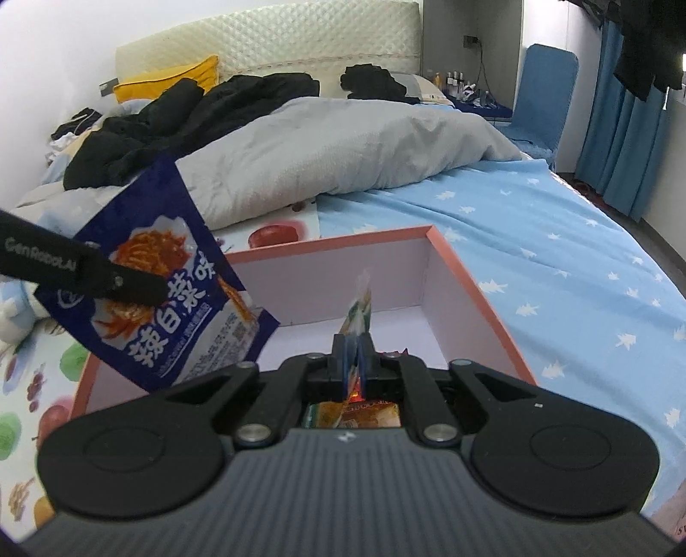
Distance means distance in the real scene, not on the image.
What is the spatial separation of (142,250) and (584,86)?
2.294 meters

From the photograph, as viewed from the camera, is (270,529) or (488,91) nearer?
(270,529)

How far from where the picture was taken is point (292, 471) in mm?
45

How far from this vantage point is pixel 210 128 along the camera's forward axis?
65.2cm

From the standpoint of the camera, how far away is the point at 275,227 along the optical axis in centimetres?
52.0

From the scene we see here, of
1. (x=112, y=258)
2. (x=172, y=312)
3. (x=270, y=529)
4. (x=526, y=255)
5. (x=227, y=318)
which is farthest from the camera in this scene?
(x=526, y=255)

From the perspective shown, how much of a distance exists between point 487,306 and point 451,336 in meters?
0.080

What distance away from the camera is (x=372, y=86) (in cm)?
114.1

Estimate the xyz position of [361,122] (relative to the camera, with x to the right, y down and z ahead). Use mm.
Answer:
(27, -291, 605)

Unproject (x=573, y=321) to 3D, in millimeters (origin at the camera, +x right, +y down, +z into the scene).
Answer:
(294, 73, 332)

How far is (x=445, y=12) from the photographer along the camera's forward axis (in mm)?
1381

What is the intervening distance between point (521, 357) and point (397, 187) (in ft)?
1.555

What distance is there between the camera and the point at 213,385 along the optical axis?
0.078 metres

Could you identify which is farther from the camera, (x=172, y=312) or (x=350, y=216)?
(x=350, y=216)

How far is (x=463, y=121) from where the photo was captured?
61.9 cm

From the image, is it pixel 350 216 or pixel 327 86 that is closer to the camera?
pixel 350 216

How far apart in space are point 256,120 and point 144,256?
62.9 centimetres

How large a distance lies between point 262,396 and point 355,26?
74.47 inches

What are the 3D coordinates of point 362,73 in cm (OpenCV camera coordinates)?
(6.3, -83.0, 119.9)

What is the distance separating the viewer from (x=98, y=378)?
0.198 meters

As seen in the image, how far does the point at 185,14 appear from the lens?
1.208 metres

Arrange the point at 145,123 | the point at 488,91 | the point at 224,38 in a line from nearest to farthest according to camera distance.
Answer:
the point at 145,123 < the point at 224,38 < the point at 488,91

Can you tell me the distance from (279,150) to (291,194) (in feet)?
0.373
